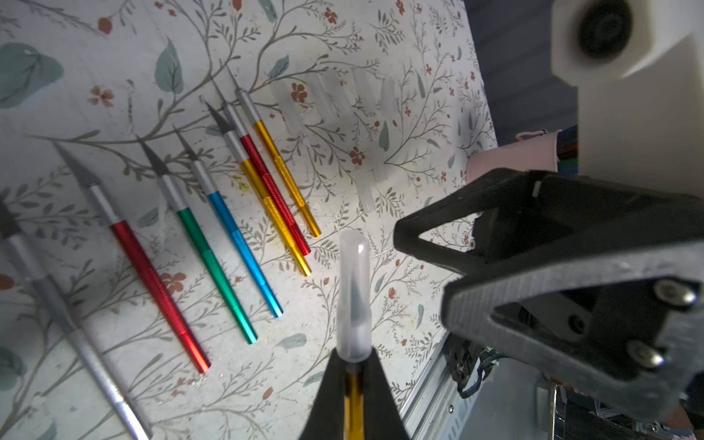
The estimated depth of point (589, 124) from the camera is 11.3 cm.
From where the picture was taken, point (256, 115) is about 17.8 cm away.
The photo places point (629, 43) at a depth of 8.7 cm.
Measured from the camera, point (103, 196) is 12.6 cm away.
The depth at point (375, 268) is 25.7 cm.
